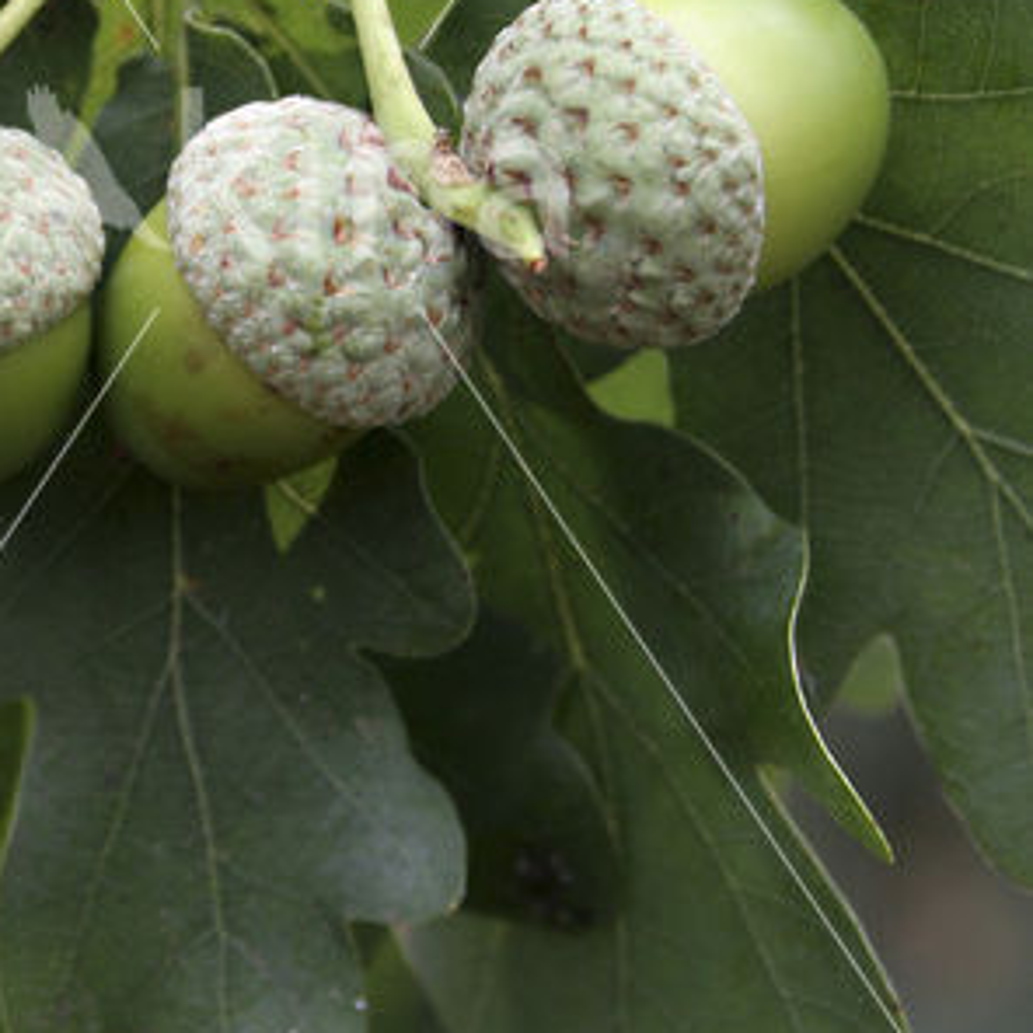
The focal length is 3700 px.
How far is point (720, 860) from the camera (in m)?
0.252
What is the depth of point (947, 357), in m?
0.240
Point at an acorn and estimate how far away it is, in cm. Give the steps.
Position in the image: (678, 141)
Edges: (493, 249), (874, 43)
Size in the image = √((874 − 493)² + (249 − 43)²) = 433 px
Actual size ≈ 2.5 cm
Depth = focal length × actual size ÷ size in the image = 3700 × 2.5 ÷ 433 = 21.4 cm
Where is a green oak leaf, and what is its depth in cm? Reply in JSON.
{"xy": [689, 835], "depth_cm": 25.4}
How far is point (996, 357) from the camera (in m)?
0.239
